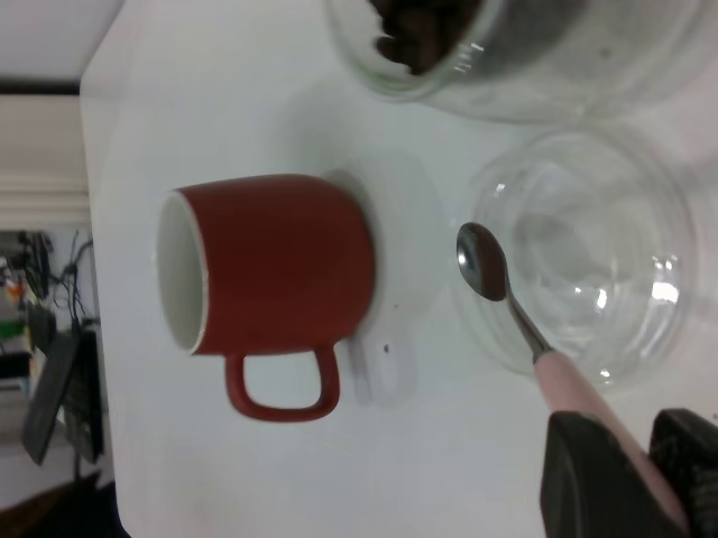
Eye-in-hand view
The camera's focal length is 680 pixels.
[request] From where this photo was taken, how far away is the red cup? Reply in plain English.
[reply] The red cup sits about 30.2 cm away.
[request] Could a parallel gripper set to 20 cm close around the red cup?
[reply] Yes
